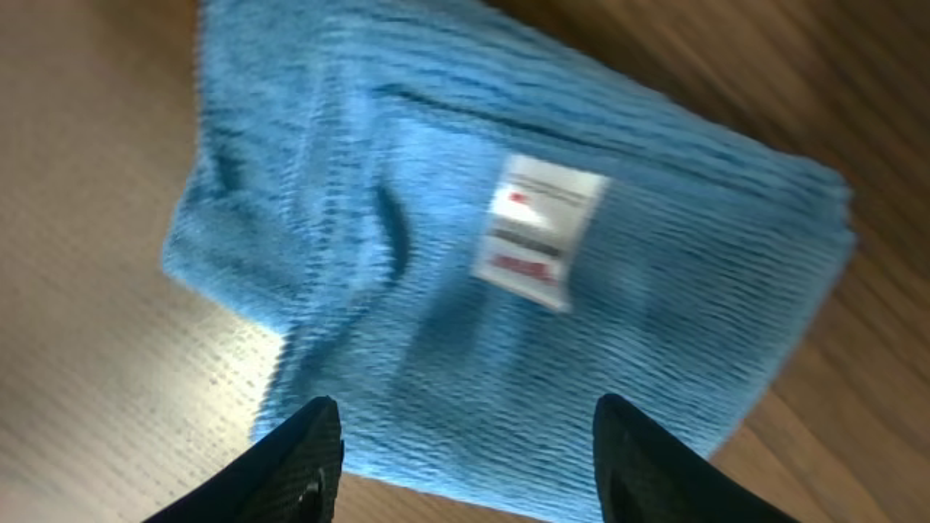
Compared with the fingertips, the cloth located at x=475, y=400 sits off to the side by 0.004 meters right.
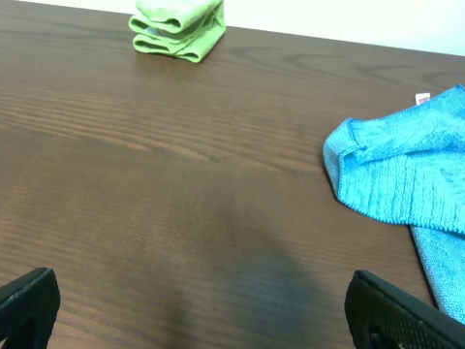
Compared with the fingertips, the cloth located at x=179, y=27 sits off to the side by 0.028 meters left.
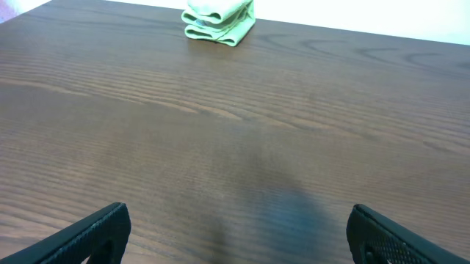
Compared with the fingertips, the cloth located at x=221, y=24 sits off to the side by 0.030 meters left.
